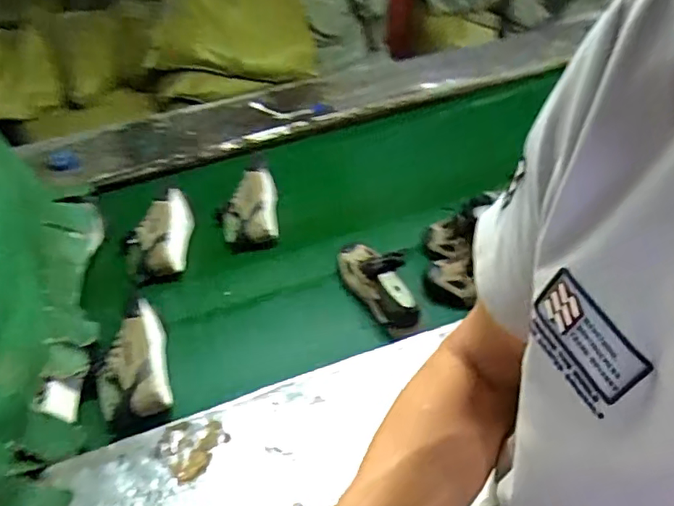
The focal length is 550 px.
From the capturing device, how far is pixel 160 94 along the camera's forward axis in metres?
2.126

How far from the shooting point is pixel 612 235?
0.249 m

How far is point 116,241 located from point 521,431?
3.819ft

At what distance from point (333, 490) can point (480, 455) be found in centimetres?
48.6

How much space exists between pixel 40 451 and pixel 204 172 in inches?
30.12

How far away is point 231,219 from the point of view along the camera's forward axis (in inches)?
49.73

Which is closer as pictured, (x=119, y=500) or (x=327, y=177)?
(x=119, y=500)

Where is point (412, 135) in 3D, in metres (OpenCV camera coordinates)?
(0.217, -0.341, 1.588)

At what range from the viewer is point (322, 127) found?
1.517 metres

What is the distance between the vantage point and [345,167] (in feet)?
5.113

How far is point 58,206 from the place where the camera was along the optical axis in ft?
4.091

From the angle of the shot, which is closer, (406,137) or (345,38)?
(406,137)

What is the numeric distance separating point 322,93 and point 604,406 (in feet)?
4.854

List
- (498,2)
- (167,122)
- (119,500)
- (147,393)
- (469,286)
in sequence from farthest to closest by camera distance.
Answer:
1. (498,2)
2. (167,122)
3. (469,286)
4. (147,393)
5. (119,500)

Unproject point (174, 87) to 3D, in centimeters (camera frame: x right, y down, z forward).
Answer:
(-61.8, -62.9, 208.6)

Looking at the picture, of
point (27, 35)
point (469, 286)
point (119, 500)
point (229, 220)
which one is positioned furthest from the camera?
point (27, 35)

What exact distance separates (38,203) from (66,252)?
0.428ft

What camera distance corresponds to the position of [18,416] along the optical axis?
865 mm

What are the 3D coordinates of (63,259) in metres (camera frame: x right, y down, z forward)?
(-0.590, 0.015, 1.183)

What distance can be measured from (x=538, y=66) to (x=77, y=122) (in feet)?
5.754

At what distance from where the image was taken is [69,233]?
1.227 meters

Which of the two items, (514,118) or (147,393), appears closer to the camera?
(147,393)

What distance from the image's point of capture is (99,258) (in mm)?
1239
